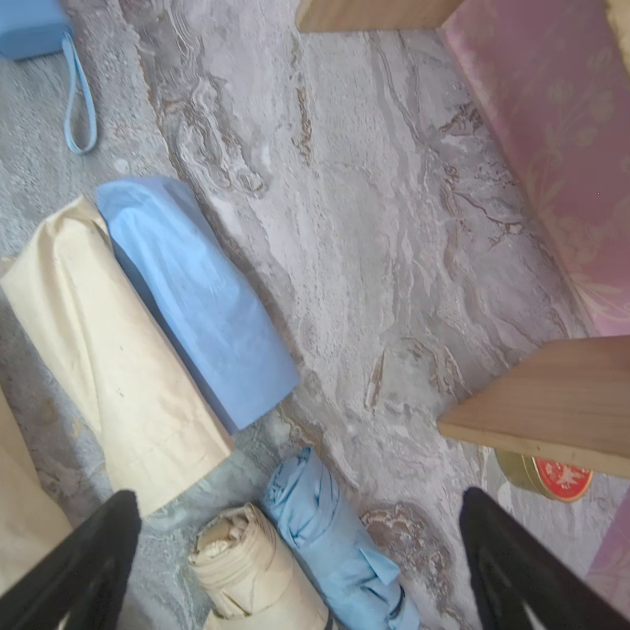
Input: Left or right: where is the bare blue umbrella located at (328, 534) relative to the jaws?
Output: Pretty sure it's right.
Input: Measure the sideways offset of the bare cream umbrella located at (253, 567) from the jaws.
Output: From here, 24 mm left.
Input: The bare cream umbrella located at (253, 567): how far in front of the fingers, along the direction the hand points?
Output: 58 mm ahead.
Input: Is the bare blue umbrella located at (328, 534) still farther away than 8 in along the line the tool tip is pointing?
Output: nope
